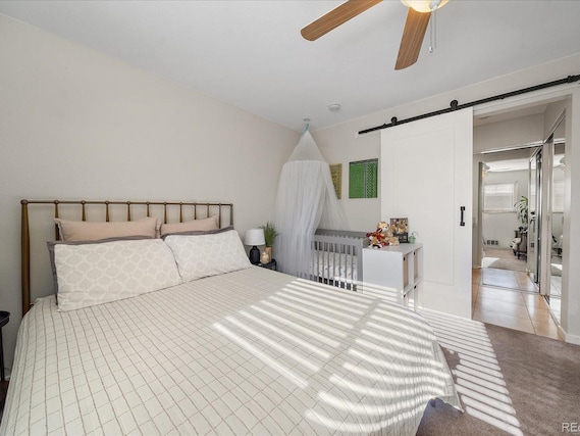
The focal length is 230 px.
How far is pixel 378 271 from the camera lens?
7.99 ft

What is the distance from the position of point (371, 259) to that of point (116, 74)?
306cm

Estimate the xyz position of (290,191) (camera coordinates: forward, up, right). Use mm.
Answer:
(3164, 359, 15)

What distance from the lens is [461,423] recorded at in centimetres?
132

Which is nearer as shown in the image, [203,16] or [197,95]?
[203,16]

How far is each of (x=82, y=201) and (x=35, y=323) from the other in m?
1.02

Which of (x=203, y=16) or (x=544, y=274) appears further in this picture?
(x=544, y=274)

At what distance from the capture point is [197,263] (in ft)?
6.83

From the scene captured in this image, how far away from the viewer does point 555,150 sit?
9.29 ft

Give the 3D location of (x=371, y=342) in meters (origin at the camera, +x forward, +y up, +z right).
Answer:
(1.08, -0.59, 0.39)

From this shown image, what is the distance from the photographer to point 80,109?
2036 mm

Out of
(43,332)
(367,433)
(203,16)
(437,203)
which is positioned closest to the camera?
(367,433)

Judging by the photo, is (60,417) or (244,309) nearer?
(60,417)

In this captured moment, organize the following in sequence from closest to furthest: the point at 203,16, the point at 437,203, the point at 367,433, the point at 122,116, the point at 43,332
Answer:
the point at 367,433
the point at 43,332
the point at 203,16
the point at 122,116
the point at 437,203

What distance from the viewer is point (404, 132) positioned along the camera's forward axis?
9.70ft

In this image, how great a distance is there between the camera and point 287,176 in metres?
3.20

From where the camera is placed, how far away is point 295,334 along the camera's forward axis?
115 cm

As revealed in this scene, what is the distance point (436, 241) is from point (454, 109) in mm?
1545

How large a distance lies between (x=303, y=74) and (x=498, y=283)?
441cm

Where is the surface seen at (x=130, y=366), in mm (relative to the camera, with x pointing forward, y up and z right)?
(947, -580, -618)

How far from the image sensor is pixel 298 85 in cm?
256

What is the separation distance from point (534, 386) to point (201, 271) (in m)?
2.65

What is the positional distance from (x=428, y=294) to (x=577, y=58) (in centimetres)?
268
